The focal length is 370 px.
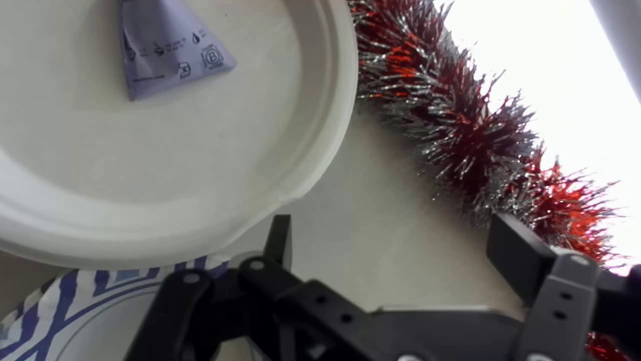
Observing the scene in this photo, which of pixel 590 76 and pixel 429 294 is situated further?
pixel 590 76

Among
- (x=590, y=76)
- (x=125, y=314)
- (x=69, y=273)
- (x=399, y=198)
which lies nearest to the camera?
(x=69, y=273)

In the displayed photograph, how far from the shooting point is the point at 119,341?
0.594ft

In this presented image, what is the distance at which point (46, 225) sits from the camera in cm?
15.6

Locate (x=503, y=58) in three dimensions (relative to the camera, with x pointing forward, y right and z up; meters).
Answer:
(0.266, 0.131, 0.090)

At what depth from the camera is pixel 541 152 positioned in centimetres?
22.1

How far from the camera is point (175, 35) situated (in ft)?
0.57

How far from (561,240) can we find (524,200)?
0.145ft

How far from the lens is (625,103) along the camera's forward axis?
29.5 centimetres

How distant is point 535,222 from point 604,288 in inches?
5.21

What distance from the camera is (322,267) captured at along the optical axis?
224mm

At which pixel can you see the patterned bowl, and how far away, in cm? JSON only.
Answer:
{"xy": [68, 296], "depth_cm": 15.6}

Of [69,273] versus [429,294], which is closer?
[69,273]

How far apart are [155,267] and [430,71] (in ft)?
0.59

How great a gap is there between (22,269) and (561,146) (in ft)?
1.12

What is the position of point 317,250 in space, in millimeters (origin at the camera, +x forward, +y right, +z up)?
(224, -3, -42)

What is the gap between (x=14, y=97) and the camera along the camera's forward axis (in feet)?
0.57

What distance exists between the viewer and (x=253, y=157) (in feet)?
0.64

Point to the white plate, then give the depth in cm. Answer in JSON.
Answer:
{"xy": [200, 165], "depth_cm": 19.1}
